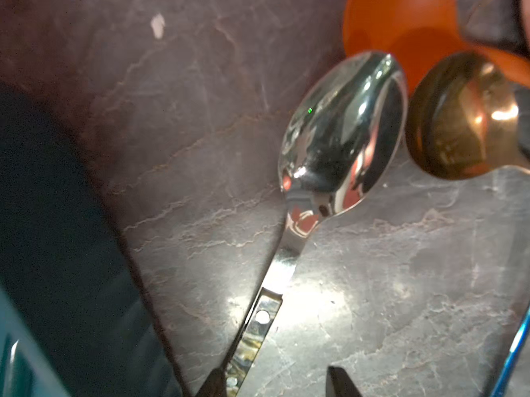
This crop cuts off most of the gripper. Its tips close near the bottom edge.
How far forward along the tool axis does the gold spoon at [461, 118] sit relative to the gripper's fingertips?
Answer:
4.2 cm
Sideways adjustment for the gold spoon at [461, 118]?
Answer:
6.6 cm to the right
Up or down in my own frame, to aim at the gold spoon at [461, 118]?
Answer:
up
